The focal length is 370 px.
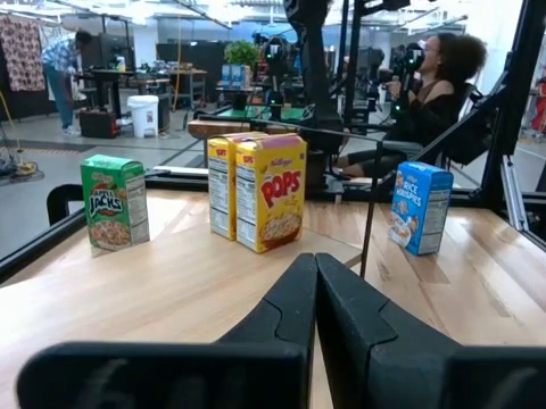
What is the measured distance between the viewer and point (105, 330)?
0.300 m

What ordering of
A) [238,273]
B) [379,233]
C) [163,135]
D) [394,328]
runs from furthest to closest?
[163,135], [379,233], [238,273], [394,328]

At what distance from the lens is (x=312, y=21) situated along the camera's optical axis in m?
0.687

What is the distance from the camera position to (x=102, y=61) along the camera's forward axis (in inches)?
187.05

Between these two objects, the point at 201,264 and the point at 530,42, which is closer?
the point at 201,264

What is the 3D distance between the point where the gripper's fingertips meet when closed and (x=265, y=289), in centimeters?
26.6

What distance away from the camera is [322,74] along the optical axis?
0.705 m

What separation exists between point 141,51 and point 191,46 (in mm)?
661

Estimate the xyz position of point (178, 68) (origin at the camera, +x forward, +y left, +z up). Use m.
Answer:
(4.663, 1.193, 1.708)

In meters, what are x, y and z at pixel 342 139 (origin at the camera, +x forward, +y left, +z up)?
(0.718, -0.137, 0.128)

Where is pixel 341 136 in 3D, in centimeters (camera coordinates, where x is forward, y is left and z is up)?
(70.9, -13.3, 13.1)

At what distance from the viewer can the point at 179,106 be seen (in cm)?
522.2

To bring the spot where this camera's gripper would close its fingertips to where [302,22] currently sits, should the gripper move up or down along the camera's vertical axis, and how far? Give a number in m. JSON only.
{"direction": "up", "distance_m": 0.364}

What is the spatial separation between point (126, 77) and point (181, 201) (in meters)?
4.757

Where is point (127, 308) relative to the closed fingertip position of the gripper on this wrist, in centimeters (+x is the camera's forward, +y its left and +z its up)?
(21.9, 14.2, -7.2)

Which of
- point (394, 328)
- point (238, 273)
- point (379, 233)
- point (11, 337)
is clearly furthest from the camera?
point (379, 233)

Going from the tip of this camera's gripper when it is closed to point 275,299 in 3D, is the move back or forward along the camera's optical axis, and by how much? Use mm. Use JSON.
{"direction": "back", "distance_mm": 35}

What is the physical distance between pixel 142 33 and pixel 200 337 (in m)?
5.168

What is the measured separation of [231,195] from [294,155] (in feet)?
0.292

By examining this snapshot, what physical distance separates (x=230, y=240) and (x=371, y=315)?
40.5cm

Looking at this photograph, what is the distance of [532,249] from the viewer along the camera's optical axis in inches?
22.41

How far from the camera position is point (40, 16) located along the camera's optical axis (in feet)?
15.263

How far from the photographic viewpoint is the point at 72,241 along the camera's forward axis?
552mm

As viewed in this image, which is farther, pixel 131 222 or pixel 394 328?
pixel 131 222

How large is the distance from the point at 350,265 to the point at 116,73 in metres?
5.104

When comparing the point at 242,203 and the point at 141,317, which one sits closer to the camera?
the point at 141,317

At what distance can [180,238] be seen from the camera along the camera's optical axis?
18.38 inches
